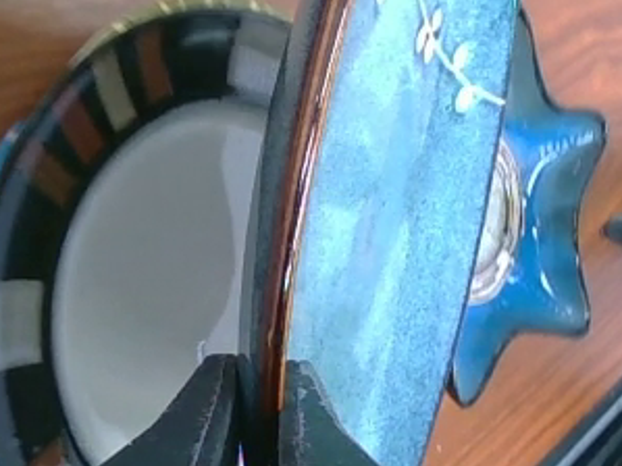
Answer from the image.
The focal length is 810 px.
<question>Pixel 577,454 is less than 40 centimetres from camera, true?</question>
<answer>Nope</answer>
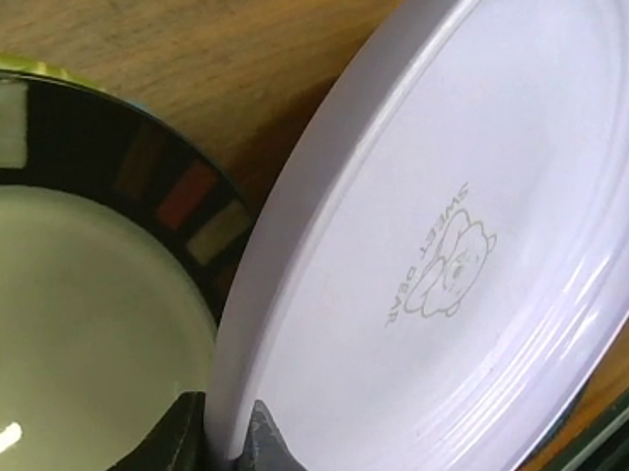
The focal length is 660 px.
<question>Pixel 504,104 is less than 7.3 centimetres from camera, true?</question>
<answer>Nope</answer>
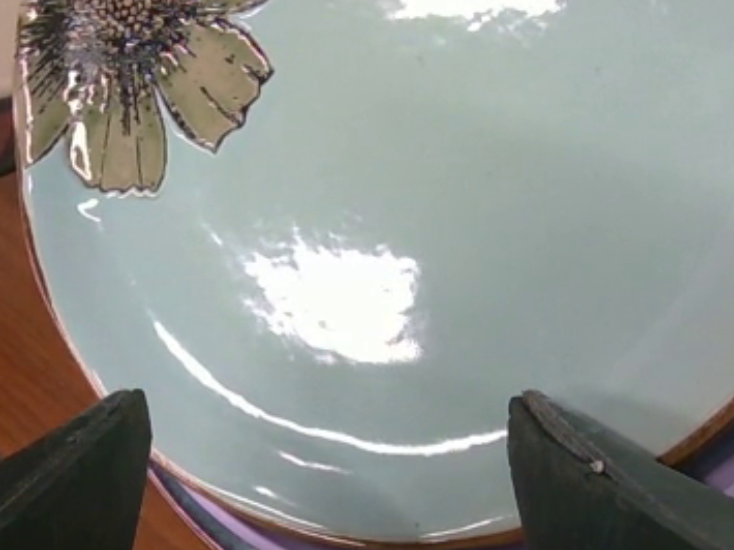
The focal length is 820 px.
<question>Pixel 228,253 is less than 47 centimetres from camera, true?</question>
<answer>Yep</answer>
